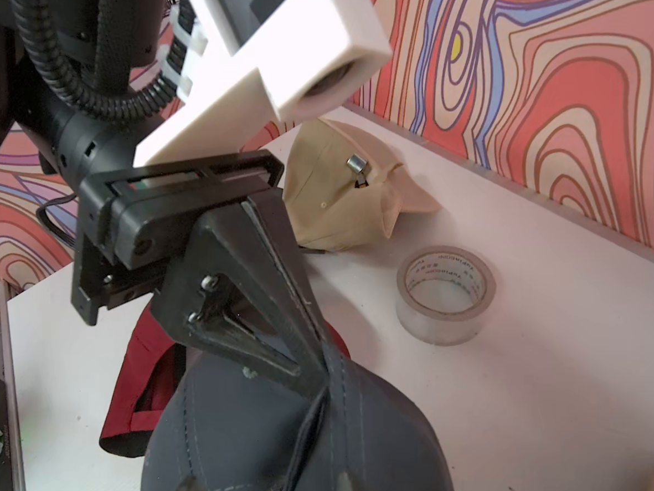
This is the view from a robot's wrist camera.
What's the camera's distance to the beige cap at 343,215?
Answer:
44cm
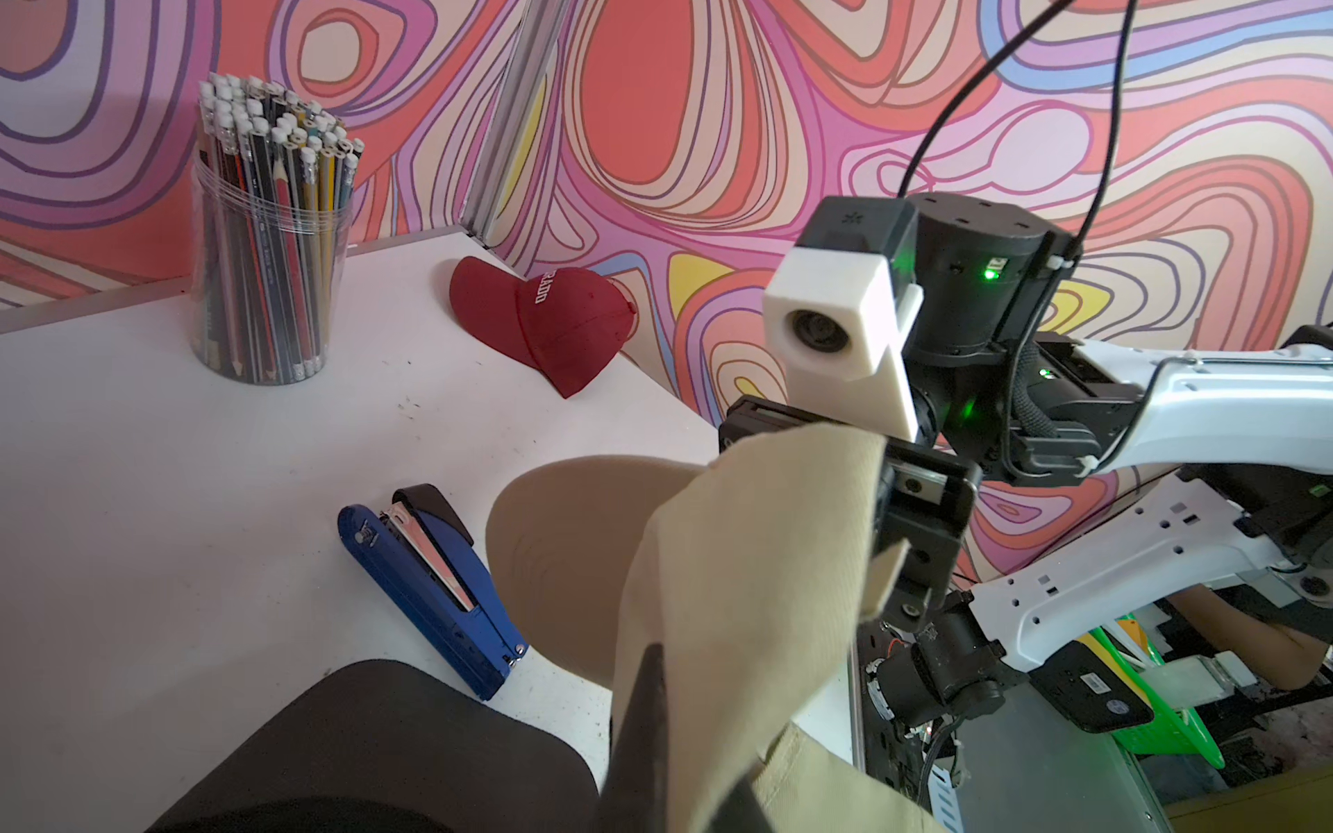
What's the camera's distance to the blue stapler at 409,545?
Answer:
33cm
